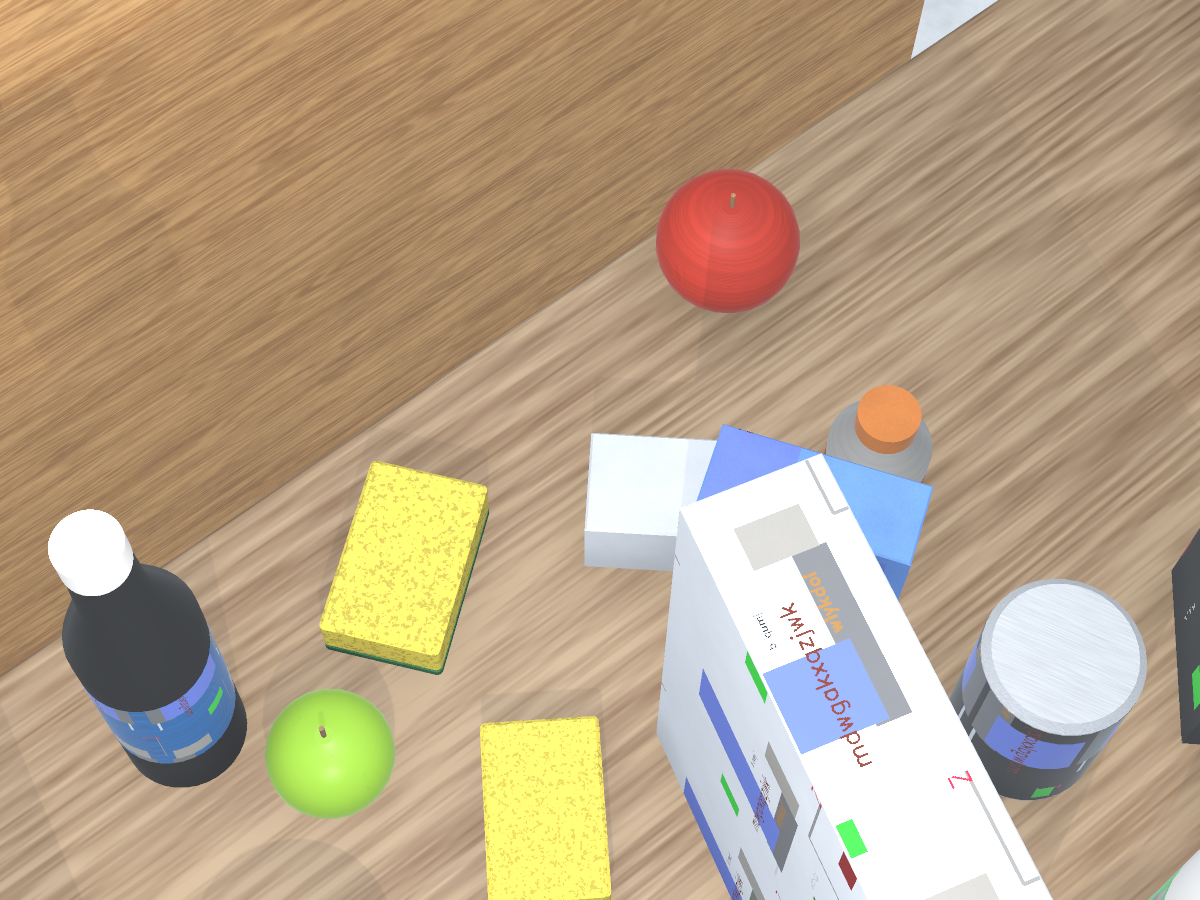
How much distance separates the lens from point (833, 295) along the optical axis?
1.146 metres

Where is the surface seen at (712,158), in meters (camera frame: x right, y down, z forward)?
(0.104, -0.268, 1.953)

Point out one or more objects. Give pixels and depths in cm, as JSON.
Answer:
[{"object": "sponge", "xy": [405, 567], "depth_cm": 104.2}, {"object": "can", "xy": [1049, 685], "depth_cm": 93.6}]

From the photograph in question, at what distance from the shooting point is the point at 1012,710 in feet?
3.064

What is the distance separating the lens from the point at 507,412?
1114 millimetres

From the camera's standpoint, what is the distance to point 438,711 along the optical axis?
104.3 cm

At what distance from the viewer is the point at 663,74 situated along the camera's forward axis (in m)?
1.764

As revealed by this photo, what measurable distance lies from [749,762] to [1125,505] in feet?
1.124

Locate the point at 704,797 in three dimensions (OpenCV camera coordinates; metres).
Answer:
(0.048, 0.159, 0.973)

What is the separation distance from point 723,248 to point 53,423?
0.664m

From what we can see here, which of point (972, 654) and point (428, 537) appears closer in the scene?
point (972, 654)

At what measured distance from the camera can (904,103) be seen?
1200mm

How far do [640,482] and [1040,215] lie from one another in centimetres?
29.3

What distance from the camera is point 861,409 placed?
995 millimetres

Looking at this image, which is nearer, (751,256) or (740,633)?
(740,633)

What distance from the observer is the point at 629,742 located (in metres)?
1.037

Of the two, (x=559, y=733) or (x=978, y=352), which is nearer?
(x=559, y=733)

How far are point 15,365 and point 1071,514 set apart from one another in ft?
2.461
